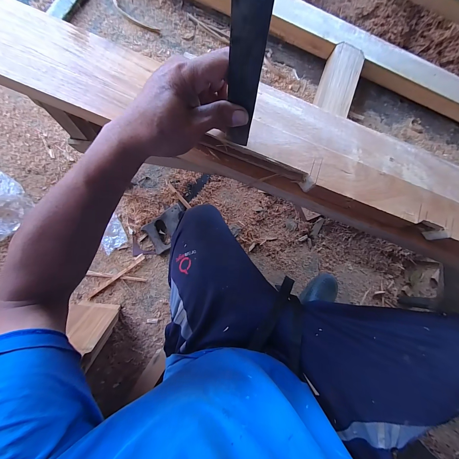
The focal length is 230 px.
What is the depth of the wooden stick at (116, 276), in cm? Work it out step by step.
Edge pixels: (86, 300), (144, 255)
Actual size ≈ 23.5 cm
Size in the image = √((144 - 86)² + (300 - 255)²) = 73 px
Distance = focal length · actual size / size in the image = 230 · 23.5 / 73 = 74.0 cm
